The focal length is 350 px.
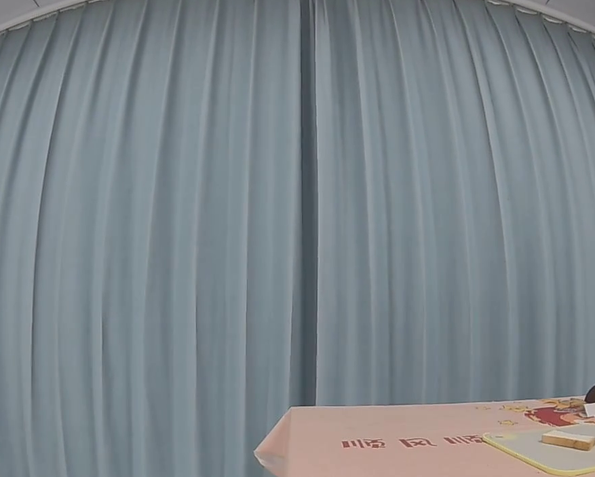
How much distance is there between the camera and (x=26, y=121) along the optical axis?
1.554 m

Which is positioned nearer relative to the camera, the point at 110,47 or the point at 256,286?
the point at 256,286

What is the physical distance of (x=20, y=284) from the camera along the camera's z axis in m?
1.313

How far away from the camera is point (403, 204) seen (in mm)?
1439

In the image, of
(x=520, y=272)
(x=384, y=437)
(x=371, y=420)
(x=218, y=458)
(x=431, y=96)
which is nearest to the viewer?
(x=384, y=437)

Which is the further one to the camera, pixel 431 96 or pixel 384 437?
pixel 431 96

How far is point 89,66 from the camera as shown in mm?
1636

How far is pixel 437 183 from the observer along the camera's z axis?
1.478 m

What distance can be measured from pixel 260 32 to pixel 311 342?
4.796ft

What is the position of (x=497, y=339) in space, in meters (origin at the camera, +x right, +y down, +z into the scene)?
(0.826, 0.371, 1.296)

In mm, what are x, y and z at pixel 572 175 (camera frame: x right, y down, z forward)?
(1329, -386, 1528)

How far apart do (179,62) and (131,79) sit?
0.768 ft

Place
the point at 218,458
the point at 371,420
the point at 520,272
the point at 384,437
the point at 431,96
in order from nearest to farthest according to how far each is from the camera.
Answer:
the point at 384,437, the point at 371,420, the point at 218,458, the point at 520,272, the point at 431,96

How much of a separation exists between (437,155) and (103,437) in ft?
6.005

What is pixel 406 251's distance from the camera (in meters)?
1.385

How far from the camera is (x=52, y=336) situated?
1.258 meters

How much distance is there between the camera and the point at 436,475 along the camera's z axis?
1.050ft

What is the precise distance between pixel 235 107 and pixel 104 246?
80.1cm

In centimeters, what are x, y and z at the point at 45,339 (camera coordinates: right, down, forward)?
(-107.4, 36.7, 125.3)

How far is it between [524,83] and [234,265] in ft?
5.649

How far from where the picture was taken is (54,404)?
1.176 meters

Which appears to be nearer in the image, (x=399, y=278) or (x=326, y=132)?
(x=399, y=278)

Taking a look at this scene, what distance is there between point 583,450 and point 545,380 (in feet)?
3.804
